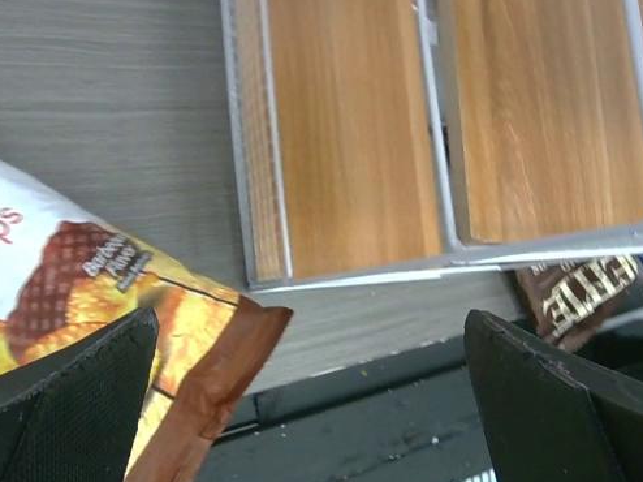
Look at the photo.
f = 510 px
What is the true 3D distance from pixel (1, 263) to pixel (277, 34), in inches? Number only.
=> 11.3
please estimate depth for pixel (478, 136)
[inches] Number only.
=> 8.0
From the camera, how far is pixel (277, 34), in inches? Number only.
=> 17.1
Work out whether pixel (74, 80) or pixel (536, 168) is the more distant one.
=> pixel (74, 80)
Depth of pixel (372, 330) from the viewer, in inches? Number only.
=> 18.0
